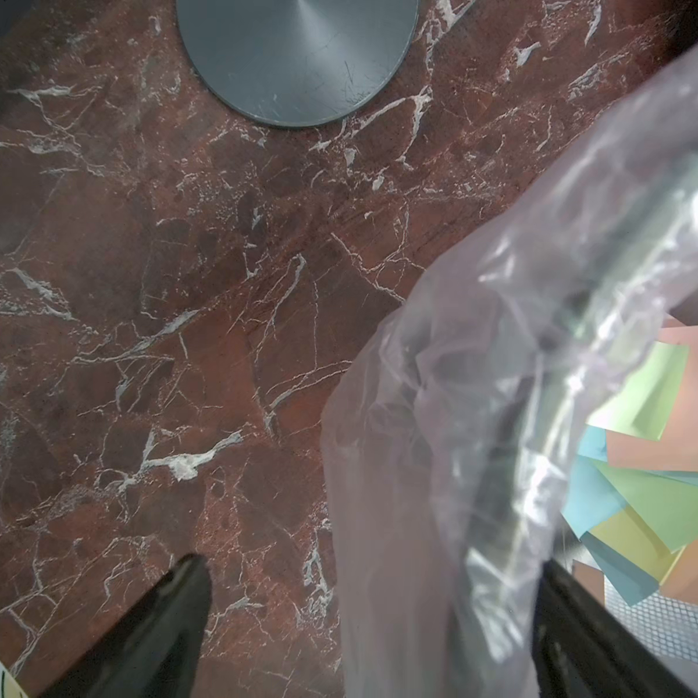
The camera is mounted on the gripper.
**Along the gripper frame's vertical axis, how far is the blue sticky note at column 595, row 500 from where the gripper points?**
Down: 3.6 inches

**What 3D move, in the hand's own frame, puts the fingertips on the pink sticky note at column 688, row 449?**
Right: 6.6 inches / down: 1.9 inches / forward: 3.7 inches

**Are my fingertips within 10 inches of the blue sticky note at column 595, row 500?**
Yep

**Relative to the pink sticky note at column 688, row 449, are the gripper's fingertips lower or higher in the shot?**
Lower

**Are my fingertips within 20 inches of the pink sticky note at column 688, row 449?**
Yep

